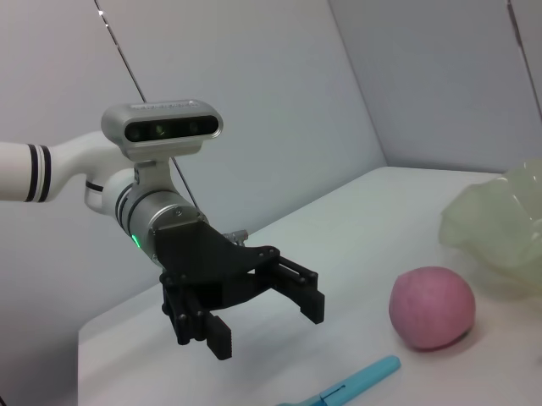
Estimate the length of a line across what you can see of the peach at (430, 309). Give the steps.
True span ≈ 6.4 cm
Endpoints: (389, 309), (475, 309)
Apparent span = 475 − 389 = 86 px
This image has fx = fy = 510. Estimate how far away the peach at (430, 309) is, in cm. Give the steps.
Depth = focal length × true span ÷ apparent span = 510 × 6.4 ÷ 86 = 38.0 cm
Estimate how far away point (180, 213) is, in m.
0.41
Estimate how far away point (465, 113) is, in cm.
70.8
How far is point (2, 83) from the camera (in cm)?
74.8
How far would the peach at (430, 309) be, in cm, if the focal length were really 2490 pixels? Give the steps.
Depth = focal length × true span ÷ apparent span = 2490 × 6.4 ÷ 86 = 185.3 cm
